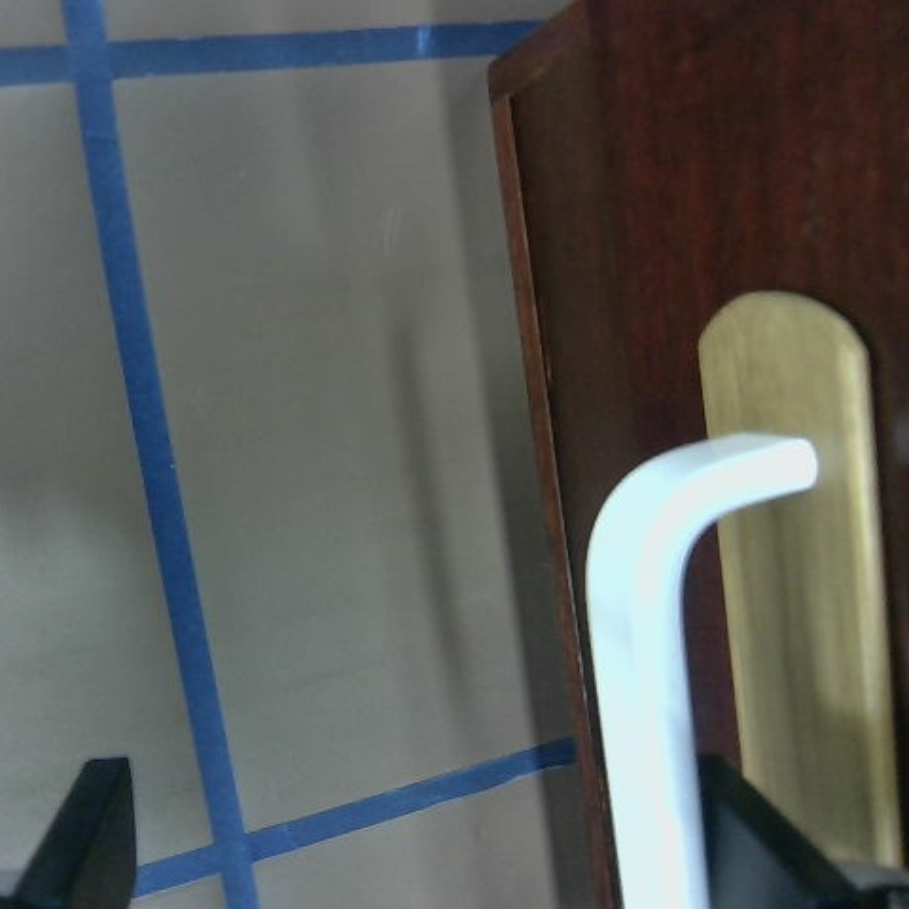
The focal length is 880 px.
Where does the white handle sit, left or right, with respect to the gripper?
Right for the white handle.
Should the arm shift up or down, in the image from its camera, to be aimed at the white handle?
Move the hand up.
